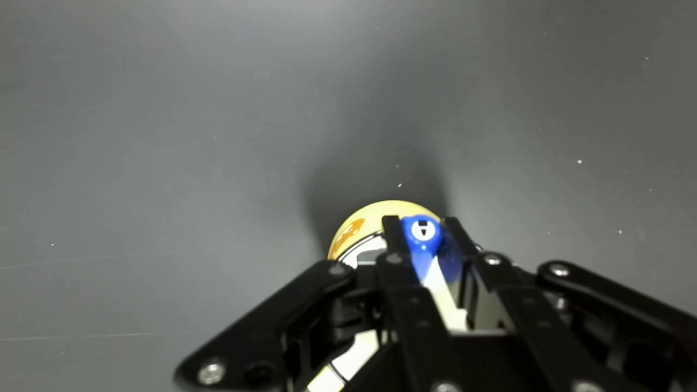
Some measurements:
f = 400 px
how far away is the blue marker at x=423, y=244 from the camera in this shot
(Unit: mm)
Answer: I'd estimate 158 millimetres.
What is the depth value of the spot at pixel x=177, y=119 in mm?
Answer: It's about 258 millimetres away.
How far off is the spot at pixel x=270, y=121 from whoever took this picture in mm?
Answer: About 260 millimetres.
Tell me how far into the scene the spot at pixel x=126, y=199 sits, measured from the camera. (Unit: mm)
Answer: It's 268 millimetres away.
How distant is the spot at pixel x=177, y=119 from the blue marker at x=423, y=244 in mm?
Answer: I'd say 186 millimetres.
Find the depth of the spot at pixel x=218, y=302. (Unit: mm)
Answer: Its depth is about 285 millimetres.
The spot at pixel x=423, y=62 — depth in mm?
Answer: I'd say 255 millimetres.
